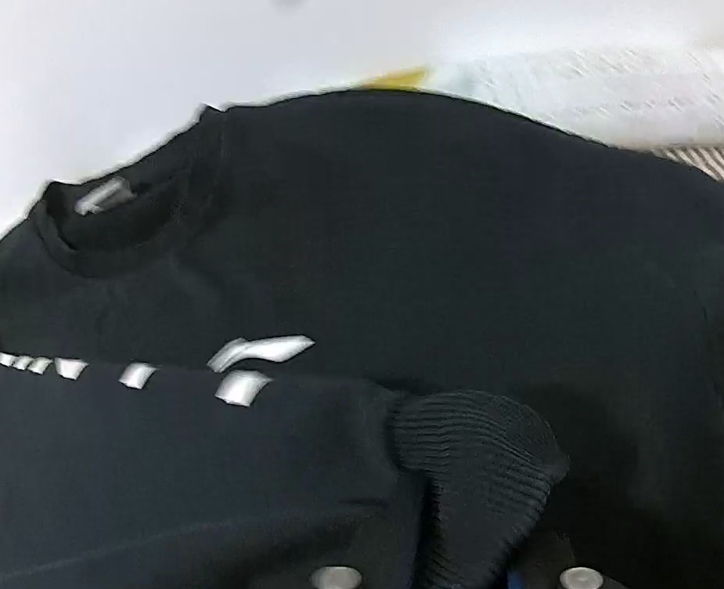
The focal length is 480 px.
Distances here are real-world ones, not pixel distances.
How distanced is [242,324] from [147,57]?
193 mm

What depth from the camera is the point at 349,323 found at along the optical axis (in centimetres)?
18.6

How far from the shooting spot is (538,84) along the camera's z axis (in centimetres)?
23.1

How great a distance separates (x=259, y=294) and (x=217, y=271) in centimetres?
3.3

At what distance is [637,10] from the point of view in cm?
21.7

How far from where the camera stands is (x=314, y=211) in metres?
0.23

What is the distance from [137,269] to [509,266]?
0.671 feet

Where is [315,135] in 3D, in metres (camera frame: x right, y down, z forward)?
(-0.027, -0.084, 0.247)

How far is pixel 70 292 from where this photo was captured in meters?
0.27

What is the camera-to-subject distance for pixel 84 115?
0.925 ft

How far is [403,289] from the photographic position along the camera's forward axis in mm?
188

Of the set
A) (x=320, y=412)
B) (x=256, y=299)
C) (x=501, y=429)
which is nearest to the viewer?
(x=501, y=429)

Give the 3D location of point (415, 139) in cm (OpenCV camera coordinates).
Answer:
(2.3, -7.6, 22.6)

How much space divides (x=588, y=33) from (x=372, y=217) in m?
0.17

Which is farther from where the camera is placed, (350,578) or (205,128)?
(205,128)

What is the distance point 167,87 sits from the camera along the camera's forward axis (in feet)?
0.90

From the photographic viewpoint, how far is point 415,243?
0.20 meters

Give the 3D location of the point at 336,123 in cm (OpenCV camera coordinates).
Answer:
(-1.6, -9.0, 24.6)

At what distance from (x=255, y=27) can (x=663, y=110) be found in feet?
0.76

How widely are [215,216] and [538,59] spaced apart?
7.74 inches

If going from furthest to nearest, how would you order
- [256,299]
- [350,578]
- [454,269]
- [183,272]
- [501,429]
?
[183,272], [256,299], [454,269], [501,429], [350,578]

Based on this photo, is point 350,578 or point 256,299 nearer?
point 350,578
